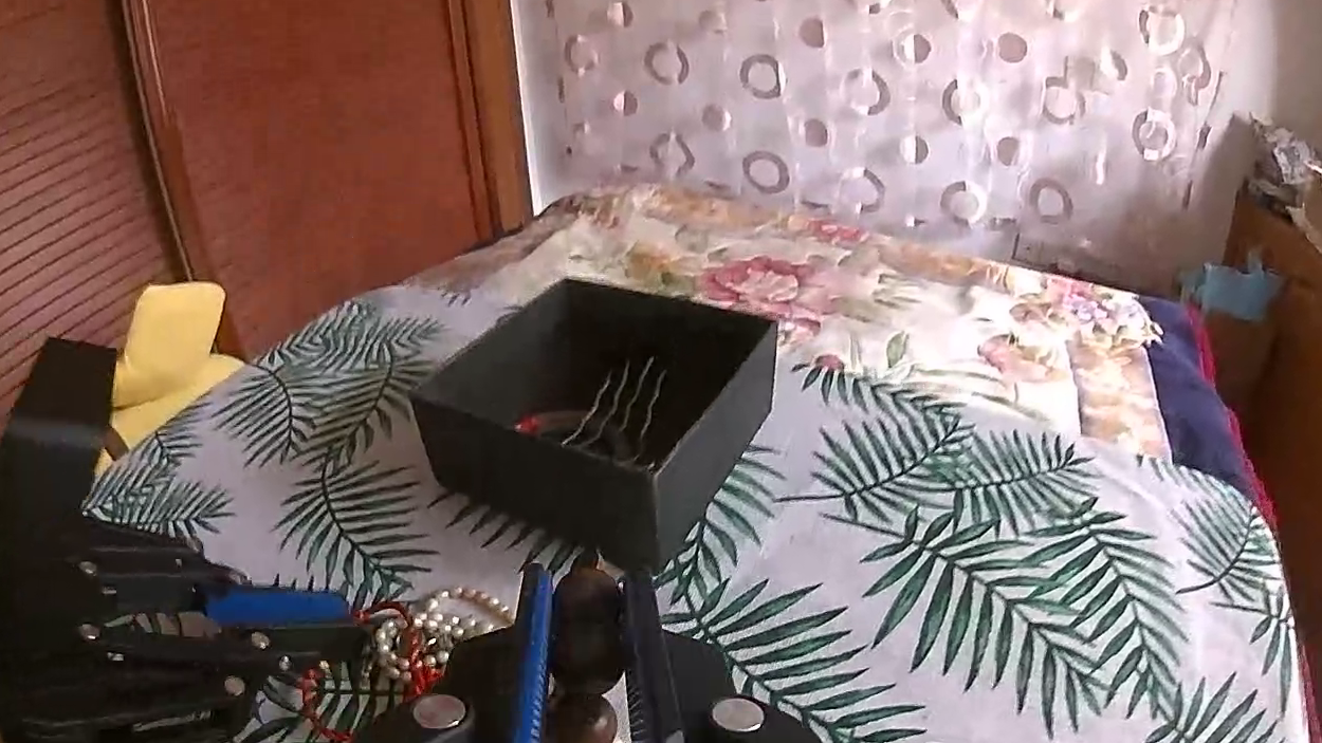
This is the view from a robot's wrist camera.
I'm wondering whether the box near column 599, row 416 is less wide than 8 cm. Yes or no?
no
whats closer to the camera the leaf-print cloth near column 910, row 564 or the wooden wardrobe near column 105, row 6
the leaf-print cloth
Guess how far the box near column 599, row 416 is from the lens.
33.0 cm
